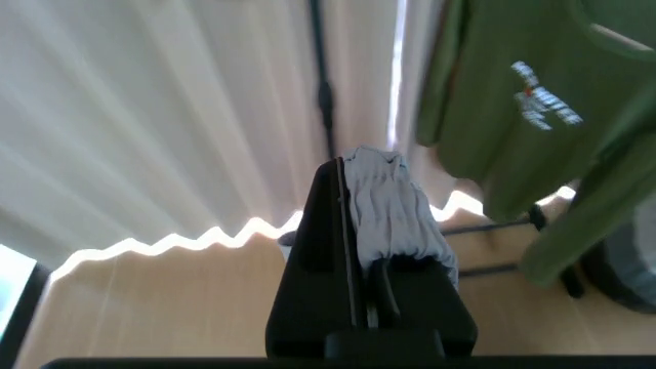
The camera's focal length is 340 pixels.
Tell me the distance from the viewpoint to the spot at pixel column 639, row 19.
Roughly 0.43 m.
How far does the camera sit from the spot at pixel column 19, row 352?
Roughly 1.24 m.
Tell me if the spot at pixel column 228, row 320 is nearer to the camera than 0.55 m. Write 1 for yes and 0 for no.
0
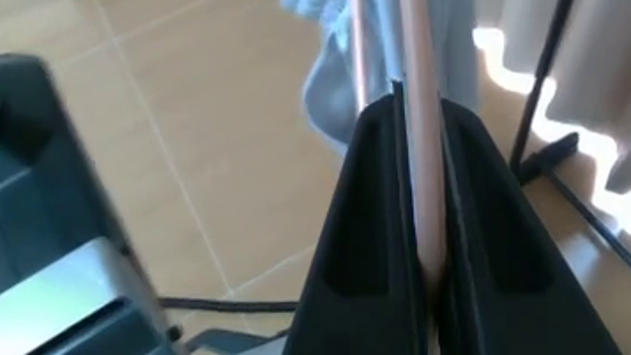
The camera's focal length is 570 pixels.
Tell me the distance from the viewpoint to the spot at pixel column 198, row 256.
Roughly 1.26 m.
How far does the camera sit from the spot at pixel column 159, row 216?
Roughly 1.33 m.
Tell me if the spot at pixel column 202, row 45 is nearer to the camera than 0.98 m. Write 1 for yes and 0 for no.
0
